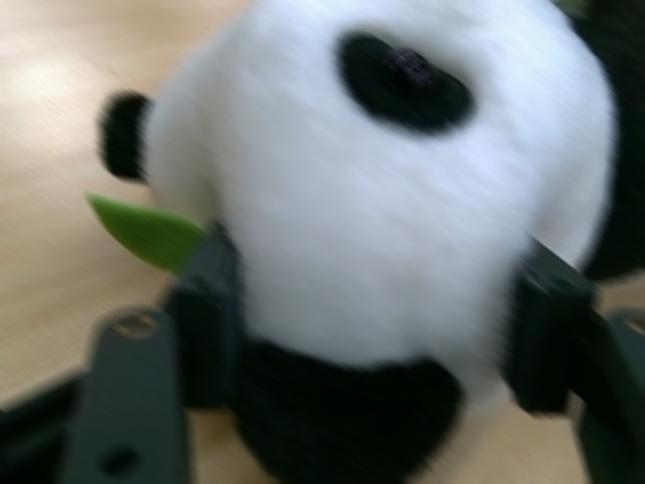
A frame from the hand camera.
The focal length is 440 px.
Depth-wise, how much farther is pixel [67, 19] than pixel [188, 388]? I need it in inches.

6

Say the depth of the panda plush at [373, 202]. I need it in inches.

3

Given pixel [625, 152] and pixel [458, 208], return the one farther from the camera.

pixel [625, 152]

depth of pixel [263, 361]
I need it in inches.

3

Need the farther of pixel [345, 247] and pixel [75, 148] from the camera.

pixel [75, 148]

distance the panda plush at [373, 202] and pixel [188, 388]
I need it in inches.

2

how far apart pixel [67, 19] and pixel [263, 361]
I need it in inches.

10

